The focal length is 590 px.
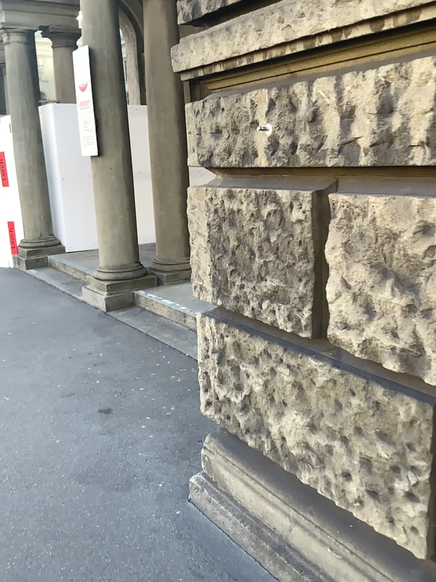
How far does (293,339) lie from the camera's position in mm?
1897

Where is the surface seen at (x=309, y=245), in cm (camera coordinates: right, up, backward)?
(28, 14, -176)

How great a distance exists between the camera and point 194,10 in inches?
81.0

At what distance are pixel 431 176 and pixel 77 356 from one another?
3.73m

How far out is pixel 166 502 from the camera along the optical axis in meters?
2.58

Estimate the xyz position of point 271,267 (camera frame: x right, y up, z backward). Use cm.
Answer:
(17, 8, -192)

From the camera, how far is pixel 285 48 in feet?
5.57

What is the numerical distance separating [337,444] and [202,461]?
0.92 meters

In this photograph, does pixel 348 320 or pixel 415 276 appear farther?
pixel 348 320

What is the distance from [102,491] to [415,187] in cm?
199

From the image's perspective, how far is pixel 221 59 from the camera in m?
1.93

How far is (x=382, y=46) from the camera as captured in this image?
1.45m

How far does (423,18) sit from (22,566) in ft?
7.37

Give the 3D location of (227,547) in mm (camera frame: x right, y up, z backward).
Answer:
(35, -979, -2245)

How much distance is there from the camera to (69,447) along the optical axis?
3149 millimetres

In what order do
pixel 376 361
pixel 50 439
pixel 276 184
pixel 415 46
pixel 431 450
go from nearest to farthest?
pixel 415 46 → pixel 431 450 → pixel 376 361 → pixel 276 184 → pixel 50 439

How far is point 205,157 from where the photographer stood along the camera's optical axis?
2.16 m

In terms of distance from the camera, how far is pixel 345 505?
68.8 inches

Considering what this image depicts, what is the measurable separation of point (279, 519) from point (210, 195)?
1197 millimetres

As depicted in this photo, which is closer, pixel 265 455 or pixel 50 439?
pixel 265 455

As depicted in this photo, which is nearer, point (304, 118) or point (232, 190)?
point (304, 118)

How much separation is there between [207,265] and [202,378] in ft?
1.56

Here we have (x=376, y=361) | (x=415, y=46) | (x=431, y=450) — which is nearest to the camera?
(x=415, y=46)
